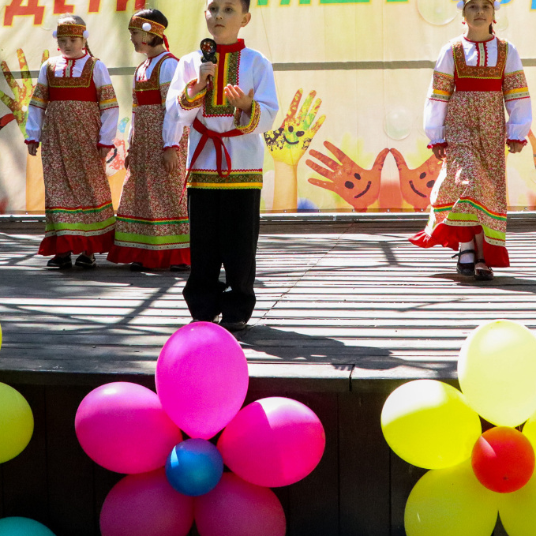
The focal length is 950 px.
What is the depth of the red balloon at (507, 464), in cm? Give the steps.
Endpoints: (502, 426), (502, 493)
True span ≈ 15.8 cm
Span in the image = 493 − 426 = 67 px
Depth = focal length × true span ÷ span in the image = 950 × 15.8 ÷ 67 = 224.0 cm
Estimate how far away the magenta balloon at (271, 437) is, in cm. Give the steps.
Endpoints: (216, 443), (325, 443)
True span ≈ 26.4 cm
Span in the image = 325 − 216 = 109 px
Depth = focal length × true span ÷ span in the image = 950 × 26.4 ÷ 109 = 230.1 cm
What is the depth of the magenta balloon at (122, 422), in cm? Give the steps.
Endpoints: (75, 429), (180, 429)
True span ≈ 25.8 cm
Span in the image = 180 − 75 = 105 px
Depth = focal length × true span ÷ span in the image = 950 × 25.8 ÷ 105 = 233.4 cm
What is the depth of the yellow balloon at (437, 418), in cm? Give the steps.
Endpoints: (381, 425), (481, 425)
True span ≈ 23.7 cm
Span in the image = 481 − 381 = 100 px
Depth = focal length × true span ÷ span in the image = 950 × 23.7 ÷ 100 = 225.2 cm
